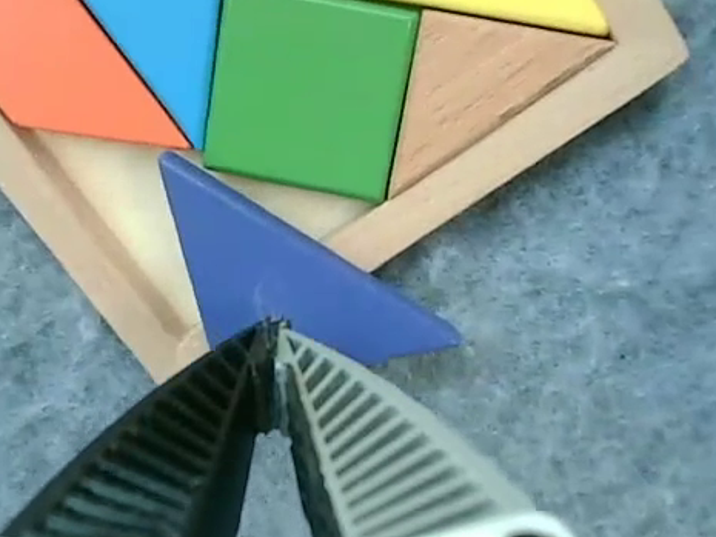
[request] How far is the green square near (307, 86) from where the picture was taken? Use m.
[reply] Around 0.13 metres.
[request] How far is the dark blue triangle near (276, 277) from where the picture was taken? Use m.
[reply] Around 0.13 metres.
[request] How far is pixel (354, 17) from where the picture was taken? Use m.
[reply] Around 0.12 metres.
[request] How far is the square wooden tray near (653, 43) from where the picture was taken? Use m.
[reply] Around 0.13 metres.
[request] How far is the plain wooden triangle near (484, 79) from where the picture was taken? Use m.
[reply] Around 0.13 metres.
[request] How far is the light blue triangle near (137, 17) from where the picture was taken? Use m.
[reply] Around 0.12 metres.
